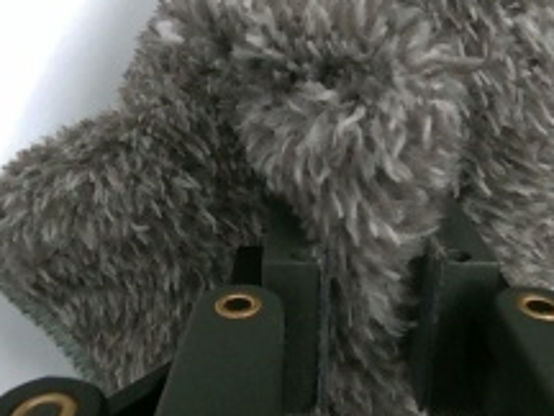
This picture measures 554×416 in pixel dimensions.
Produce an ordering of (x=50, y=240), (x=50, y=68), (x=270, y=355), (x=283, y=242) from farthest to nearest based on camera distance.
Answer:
(x=50, y=68)
(x=50, y=240)
(x=283, y=242)
(x=270, y=355)

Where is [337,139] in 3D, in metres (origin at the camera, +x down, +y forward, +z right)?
(-0.010, 0.081, 0.009)

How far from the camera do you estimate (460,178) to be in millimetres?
96

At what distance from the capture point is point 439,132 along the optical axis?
0.265 feet

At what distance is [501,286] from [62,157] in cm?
8.5

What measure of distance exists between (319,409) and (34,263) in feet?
0.191

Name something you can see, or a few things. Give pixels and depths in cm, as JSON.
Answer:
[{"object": "fuzzy grey sock", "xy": [365, 129], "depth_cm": 8.1}]

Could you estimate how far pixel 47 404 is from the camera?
0.060 m

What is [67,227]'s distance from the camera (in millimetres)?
105

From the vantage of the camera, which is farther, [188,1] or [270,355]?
[188,1]

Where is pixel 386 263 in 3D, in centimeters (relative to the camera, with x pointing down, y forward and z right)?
(0.8, 8.3, 1.6)

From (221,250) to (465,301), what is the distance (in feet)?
0.158

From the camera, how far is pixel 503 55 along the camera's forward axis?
88mm

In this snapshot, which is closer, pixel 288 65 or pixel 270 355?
pixel 270 355

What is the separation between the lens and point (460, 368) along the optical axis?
3.15 inches

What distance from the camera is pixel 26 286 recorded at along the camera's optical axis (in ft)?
0.353

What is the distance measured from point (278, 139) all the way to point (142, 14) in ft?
0.421

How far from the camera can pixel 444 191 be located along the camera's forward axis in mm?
84
